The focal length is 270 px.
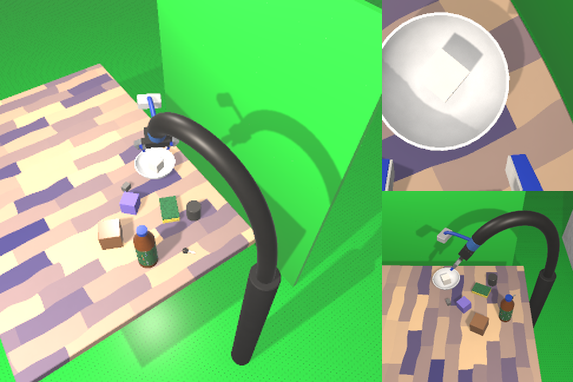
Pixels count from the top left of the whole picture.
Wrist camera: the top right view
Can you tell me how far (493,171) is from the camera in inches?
12.20

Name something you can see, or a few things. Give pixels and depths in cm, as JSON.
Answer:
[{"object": "bowl", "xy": [419, 103], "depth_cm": 29.9}, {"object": "cube", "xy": [442, 74], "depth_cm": 26.4}]

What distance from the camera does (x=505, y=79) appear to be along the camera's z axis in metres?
0.28

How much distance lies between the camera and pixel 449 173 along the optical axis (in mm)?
304

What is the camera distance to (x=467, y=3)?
0.31m

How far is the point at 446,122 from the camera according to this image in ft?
0.97
